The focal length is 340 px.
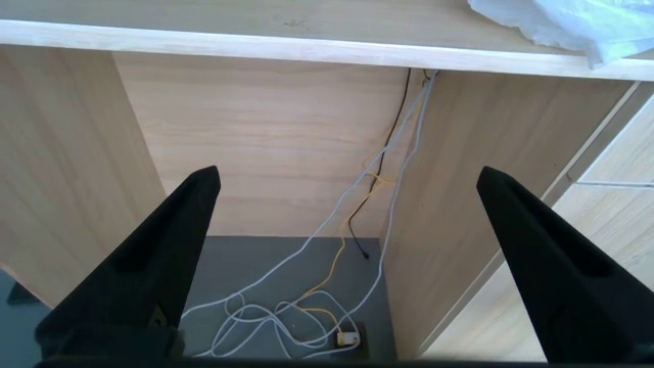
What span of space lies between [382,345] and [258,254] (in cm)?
49.9

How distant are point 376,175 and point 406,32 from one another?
0.77 meters

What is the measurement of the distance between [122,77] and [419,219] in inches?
30.62

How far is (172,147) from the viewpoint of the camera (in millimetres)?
921

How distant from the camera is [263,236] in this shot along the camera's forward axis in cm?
123.6

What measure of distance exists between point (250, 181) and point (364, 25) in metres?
0.81

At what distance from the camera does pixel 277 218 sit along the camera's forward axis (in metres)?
1.16

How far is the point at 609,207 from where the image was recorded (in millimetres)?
429

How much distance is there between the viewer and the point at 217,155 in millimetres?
954

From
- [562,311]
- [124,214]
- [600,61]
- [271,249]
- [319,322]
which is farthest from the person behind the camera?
[271,249]

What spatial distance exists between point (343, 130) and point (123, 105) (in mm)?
534

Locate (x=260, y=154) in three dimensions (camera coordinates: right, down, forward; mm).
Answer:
(-195, -108, 963)

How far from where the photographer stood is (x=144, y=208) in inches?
35.35

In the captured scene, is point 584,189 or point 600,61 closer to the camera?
point 600,61

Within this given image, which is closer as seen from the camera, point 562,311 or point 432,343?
point 562,311

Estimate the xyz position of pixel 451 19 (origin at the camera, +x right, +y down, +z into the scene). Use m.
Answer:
(0.110, -0.157, 0.309)

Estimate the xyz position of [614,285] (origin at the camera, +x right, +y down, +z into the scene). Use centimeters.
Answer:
(6.6, 2.1, 8.1)

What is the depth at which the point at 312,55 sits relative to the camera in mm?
253

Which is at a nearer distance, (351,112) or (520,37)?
(520,37)

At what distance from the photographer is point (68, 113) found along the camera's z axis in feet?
1.99

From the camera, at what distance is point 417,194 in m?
0.89

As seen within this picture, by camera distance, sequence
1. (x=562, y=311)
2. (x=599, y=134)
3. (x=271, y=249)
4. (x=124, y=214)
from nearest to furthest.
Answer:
(x=562, y=311), (x=599, y=134), (x=124, y=214), (x=271, y=249)

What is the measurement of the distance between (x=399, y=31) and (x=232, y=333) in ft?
3.27
